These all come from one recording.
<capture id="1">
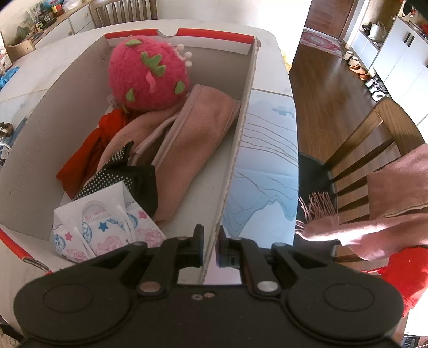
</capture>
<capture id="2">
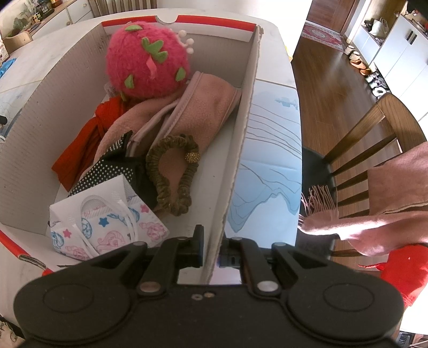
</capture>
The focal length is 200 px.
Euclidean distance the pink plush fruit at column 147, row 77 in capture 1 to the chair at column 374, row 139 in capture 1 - 191.2 cm.
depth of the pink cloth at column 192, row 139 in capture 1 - 20.5 cm.
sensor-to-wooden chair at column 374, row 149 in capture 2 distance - 36.9 cm.
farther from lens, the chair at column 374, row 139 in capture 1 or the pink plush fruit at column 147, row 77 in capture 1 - The chair.
